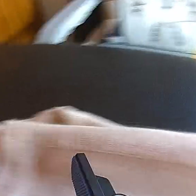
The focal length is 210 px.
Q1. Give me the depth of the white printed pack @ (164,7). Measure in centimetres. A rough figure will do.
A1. 66

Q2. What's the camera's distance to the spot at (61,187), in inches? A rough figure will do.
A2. 7

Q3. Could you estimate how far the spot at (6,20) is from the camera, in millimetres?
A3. 1033

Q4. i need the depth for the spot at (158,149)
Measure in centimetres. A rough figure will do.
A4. 20

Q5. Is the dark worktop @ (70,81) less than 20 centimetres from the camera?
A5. No.

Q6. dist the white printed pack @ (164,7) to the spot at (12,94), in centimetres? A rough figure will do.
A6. 58

